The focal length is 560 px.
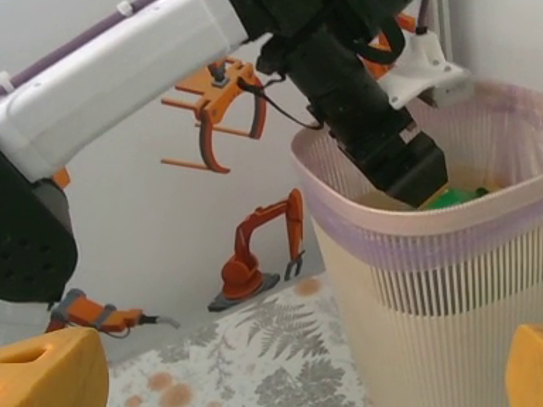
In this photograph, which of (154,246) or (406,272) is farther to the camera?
(154,246)

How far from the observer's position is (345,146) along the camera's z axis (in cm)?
48.4

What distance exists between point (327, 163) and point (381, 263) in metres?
0.14

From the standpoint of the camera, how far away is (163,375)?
0.74 meters

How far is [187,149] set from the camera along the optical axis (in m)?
0.78

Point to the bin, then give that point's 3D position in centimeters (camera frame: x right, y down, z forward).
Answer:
(458, 337), at (15.5, 11.0, 46.3)

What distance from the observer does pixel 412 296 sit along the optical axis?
453 millimetres

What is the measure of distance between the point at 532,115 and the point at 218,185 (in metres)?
0.44

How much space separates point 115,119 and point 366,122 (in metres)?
0.20

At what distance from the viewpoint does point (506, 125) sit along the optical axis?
590 mm

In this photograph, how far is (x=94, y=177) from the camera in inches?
29.75

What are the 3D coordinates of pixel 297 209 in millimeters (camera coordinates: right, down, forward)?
(43, 9, 895)

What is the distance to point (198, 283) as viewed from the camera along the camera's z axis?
34.41 inches

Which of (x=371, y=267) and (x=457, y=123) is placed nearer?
(x=371, y=267)

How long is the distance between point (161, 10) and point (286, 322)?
51.2cm

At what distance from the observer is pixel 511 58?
80.2cm

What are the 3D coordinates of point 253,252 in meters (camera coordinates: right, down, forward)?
(-0.027, 0.075, 0.893)

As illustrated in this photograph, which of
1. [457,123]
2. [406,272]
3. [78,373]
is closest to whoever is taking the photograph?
[78,373]
